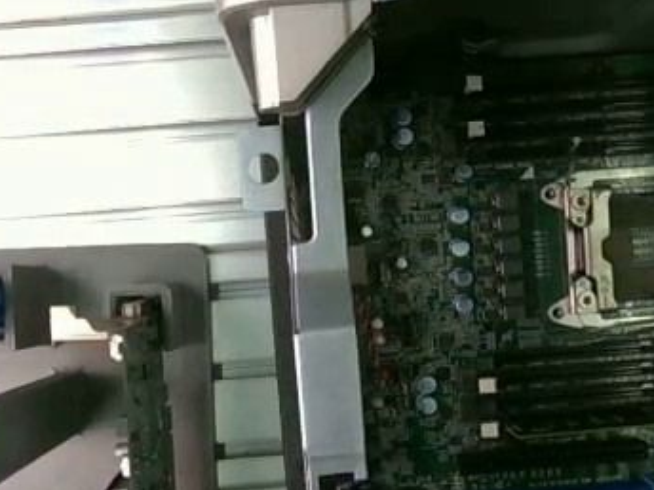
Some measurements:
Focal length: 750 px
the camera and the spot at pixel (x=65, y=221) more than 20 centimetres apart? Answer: yep
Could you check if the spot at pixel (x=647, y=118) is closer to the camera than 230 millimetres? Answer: nope
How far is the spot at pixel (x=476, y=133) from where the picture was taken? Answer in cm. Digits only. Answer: 33.4
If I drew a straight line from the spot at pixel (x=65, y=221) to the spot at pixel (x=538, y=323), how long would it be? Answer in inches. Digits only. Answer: 9.2
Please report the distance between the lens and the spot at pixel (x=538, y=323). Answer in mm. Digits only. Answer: 347
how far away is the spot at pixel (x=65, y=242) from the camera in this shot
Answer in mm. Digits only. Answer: 371
